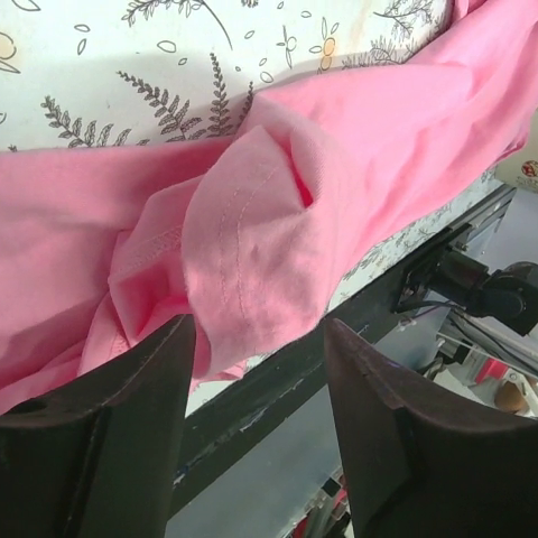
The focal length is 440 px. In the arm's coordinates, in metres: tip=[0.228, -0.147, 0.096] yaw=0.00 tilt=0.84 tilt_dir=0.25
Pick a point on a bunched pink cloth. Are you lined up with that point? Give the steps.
Bunched pink cloth: pixel (270, 214)
Where the gripper would land if it went straight down: (227, 305)
Error right in the picture: about 0.016 m
Error up in the picture: about 0.033 m
Picture right, in the arm's axes = (cos(yaw), sin(yaw)) = (cos(0.00), sin(0.00)) = (1.000, 0.000)
Picture up, in the arm's axes = (-sin(yaw), cos(yaw)) = (0.000, 1.000)
Move = error right * picture right + error up * picture up = 0.016 * (1.000, 0.000) + 0.033 * (0.000, 1.000) = (0.016, 0.033) m
New position = tip + move = (0.228, -0.147) + (0.016, 0.033) = (0.244, -0.114) m
Distance to move = sqrt(0.016^2 + 0.033^2) = 0.037 m
Lined up (within 0.02 m)? 0.037 >= 0.02, so no
